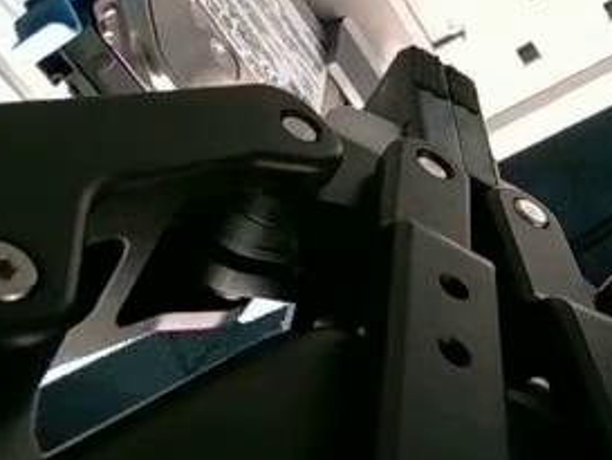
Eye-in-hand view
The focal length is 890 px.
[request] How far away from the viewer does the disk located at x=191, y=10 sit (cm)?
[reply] The disk located at x=191, y=10 sits about 24.9 cm away.
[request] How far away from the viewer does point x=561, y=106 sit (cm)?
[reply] Point x=561, y=106 sits about 37.8 cm away.
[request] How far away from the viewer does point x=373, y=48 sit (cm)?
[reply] Point x=373, y=48 sits about 36.2 cm away.
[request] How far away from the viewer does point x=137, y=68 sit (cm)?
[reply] Point x=137, y=68 sits about 21.8 cm away.
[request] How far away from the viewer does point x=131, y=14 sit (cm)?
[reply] Point x=131, y=14 sits about 22.3 cm away.
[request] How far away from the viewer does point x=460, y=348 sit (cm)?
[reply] Point x=460, y=348 sits about 8.6 cm away.
